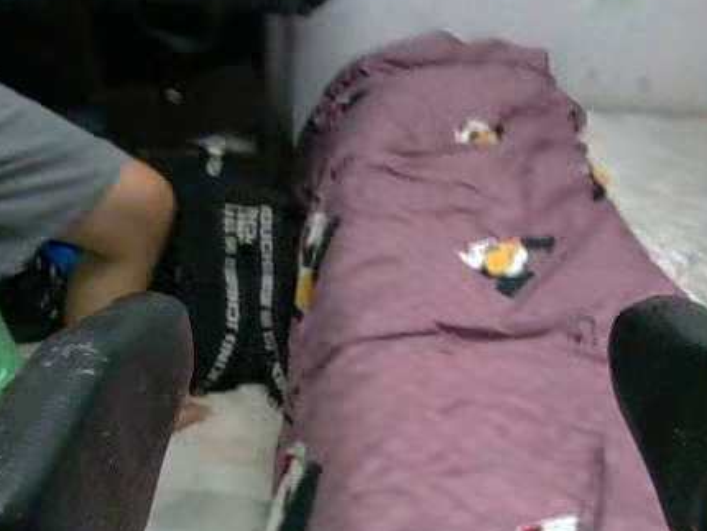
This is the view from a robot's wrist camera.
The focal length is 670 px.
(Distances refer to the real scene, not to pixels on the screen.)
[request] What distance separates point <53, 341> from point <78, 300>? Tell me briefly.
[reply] Around 0.906 metres.
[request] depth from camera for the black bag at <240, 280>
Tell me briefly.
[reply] About 1.210 metres from the camera.
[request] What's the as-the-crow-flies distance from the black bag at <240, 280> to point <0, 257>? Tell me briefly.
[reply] Around 0.478 metres.
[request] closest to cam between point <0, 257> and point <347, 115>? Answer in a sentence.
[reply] It's point <0, 257>.
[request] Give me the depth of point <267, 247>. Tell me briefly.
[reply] 1.217 metres from the camera.
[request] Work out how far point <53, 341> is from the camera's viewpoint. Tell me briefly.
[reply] Maybe 0.078 metres.
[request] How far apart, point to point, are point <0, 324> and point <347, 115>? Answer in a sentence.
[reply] It comes to 0.714 metres.
